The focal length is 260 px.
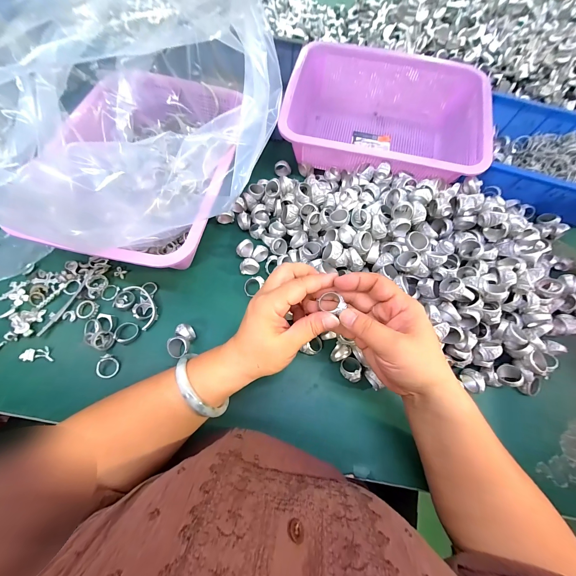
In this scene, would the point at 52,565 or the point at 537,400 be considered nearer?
the point at 52,565

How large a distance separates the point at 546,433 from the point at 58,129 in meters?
0.645

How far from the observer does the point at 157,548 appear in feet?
0.483

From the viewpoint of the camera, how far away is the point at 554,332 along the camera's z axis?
1.127ft

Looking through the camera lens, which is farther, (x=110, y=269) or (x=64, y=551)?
(x=110, y=269)

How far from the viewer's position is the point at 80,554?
147 mm

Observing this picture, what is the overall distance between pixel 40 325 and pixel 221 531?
1.044 feet

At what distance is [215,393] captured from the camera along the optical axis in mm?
237

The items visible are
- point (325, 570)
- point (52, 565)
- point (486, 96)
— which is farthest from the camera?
point (486, 96)

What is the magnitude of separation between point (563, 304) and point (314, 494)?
0.410 metres

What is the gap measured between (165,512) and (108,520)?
4.0 centimetres

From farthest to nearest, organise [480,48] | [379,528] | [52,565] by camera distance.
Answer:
[480,48] → [379,528] → [52,565]

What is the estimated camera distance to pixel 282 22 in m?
0.544

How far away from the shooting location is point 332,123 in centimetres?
47.3

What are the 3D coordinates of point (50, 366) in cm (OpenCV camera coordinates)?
(-27.5, 9.1, 29.8)

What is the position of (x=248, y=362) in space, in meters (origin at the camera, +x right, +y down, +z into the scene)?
(-0.035, 0.066, 0.229)

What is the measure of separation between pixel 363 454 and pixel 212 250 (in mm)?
321

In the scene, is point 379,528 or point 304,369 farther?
point 304,369

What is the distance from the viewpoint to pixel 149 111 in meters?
0.407

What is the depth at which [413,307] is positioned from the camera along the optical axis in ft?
0.727

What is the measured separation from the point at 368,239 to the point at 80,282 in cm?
37.5

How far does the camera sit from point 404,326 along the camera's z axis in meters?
0.219

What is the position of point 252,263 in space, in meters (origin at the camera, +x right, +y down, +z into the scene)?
(-0.048, -0.033, 0.345)
